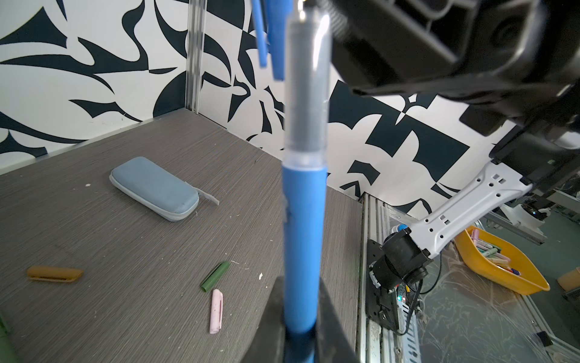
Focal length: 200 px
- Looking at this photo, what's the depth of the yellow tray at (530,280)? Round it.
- 65 cm
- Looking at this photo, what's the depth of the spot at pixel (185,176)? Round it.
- 51 cm
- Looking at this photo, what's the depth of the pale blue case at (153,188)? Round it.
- 41 cm
